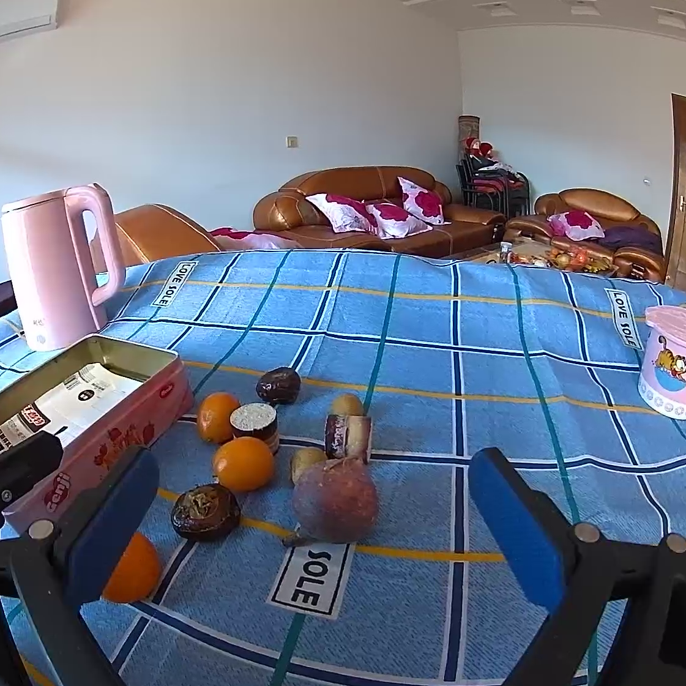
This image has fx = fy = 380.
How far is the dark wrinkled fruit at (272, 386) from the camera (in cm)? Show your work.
Physical span ≈ 3.7 cm
Opposite edges: (256, 386), (300, 386)
Apparent span = 300 - 256 = 44 px
Depth = focal length × physical span / apparent span = 380 × 3.7 / 44 = 32.0 cm
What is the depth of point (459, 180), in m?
3.79
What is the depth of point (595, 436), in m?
0.23
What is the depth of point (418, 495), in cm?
21.7
